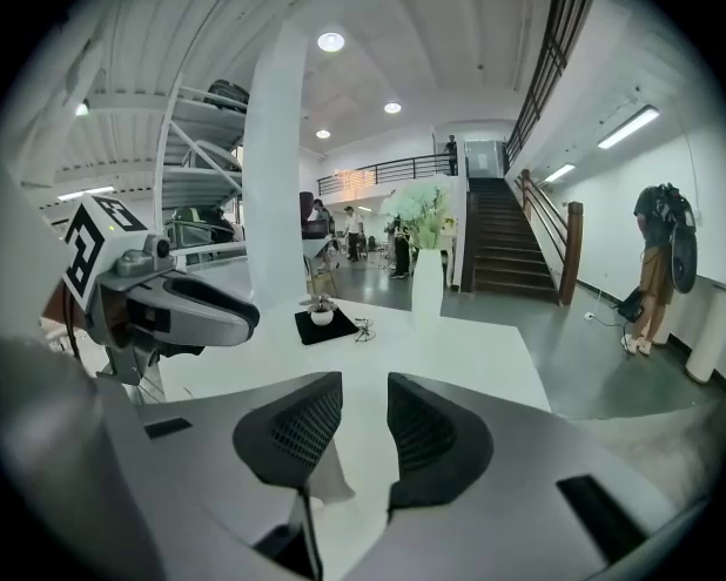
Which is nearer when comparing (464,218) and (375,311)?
(375,311)

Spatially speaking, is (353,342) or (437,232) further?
(353,342)

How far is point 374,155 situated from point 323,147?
226.2cm

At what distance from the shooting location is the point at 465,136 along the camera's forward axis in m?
4.04

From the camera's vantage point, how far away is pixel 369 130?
5091 millimetres

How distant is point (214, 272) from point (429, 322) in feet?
3.81

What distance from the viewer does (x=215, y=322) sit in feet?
0.36

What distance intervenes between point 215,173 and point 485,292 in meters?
2.98

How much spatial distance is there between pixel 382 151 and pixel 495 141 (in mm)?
3770

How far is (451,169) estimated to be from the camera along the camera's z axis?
4701mm

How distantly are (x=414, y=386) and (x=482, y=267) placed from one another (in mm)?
2853

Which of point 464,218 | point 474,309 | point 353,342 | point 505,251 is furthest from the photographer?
point 505,251

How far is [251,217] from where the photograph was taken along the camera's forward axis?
802 mm

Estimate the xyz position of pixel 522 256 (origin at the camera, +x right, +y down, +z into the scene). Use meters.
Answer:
(2.422, -0.511, 2.131)

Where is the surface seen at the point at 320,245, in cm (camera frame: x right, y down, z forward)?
(-41.5, -43.2, 166.2)

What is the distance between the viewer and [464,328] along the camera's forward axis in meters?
0.44

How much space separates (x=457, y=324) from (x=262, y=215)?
97.1cm

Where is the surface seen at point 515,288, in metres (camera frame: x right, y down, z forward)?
(2.005, -0.024, 1.914)

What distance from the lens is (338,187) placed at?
616.6cm

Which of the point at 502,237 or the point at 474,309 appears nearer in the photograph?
the point at 474,309

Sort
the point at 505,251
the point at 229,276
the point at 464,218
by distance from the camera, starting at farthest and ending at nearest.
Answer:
1. the point at 505,251
2. the point at 464,218
3. the point at 229,276

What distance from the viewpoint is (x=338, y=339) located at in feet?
1.38

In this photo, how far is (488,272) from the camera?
221.5cm
